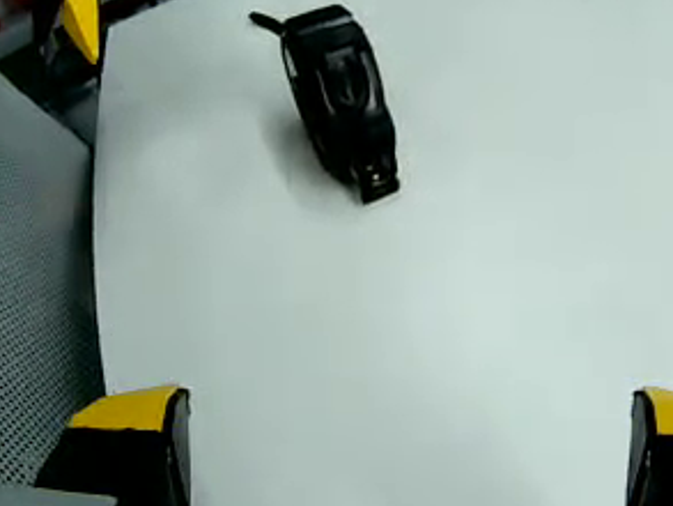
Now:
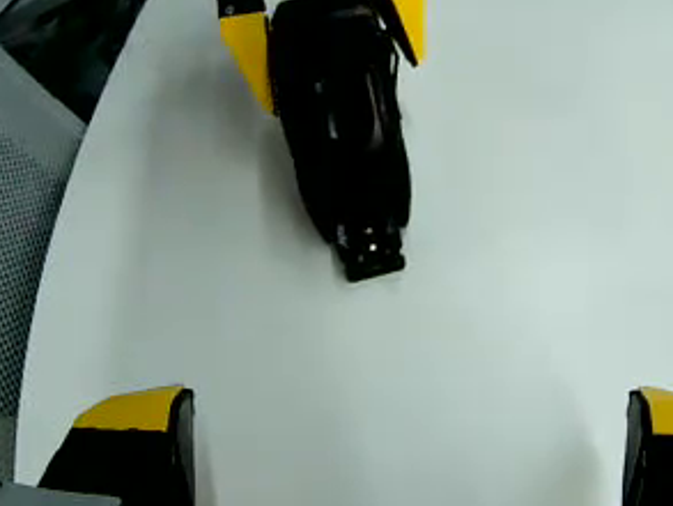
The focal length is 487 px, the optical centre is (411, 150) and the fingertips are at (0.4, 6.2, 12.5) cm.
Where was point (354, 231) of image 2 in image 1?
[361, 168]
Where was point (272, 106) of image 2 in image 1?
[292, 92]
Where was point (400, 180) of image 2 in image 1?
[388, 130]
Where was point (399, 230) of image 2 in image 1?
[395, 166]
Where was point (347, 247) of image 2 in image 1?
[363, 182]
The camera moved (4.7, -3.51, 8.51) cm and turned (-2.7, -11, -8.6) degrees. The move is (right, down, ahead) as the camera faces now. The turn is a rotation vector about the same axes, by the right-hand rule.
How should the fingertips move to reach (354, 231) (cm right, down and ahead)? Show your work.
Match in image 1: (361, 168)
Lens distortion: small
With the camera's turn undone = (361, 168) rotated by (2.7, 11, 8.6) degrees = (454, 144)
Parallax in x = 454 − 354 = 100 px
Pixels from centre = 454 − 411 = 43 px
Depth = (focal length × move right − pixels from centre × move ahead) / parallax = (487 × 4.7 − 43 × 8.51) / 100 = (2288.9 − 365.93) / 100 = 1922.97 / 100 = 19.2 cm
Right of the camera = (x − centre x) × depth / focal length = (354 − 411) × 19.2 / 487 = -2.2 cm
Down from the camera = (y − centre y) × depth / focal length = (231 − 150) × 19.2 / 487 = 3.2 cm
Offset = (right, down, depth) − fingertips = (-2.2, 3.2, 19.2) − (0.4, 6.2, 12.5) = (-2.6, -3.0, 6.7) cm
Is that point where the fingertips would close? no
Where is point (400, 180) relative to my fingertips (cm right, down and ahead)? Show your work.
Match in image 1: (388, 130)
Lens distortion: small
With the camera's turn undone = (388, 130) rotated by (2.7, 11, 8.6) degrees = (487, 110)
Parallax in x = 487 − 400 = 87 px
Pixels from centre = 487 − 411 = 76 px
Depth = (focal length × move right − pixels from centre × move ahead) / parallax = (487 × 4.7 − 76 × 8.51) / 87 = (2288.9 − 646.76) / 87 = 1642.14 / 87 = 18.9 cm
Right of the camera = (x − centre x) × depth / focal length = (400 − 411) × 18.9 / 487 = -0.4 cm
Down from the camera = (y − centre y) × depth / focal length = (180 − 150) × 18.9 / 487 = 1.2 cm
Offset = (right, down, depth) − fingertips = (-0.4, 1.2, 18.9) − (0.4, 6.2, 12.5) = (-0.8, -5.0, 6.4) cm
Is that point where the fingertips would close? no
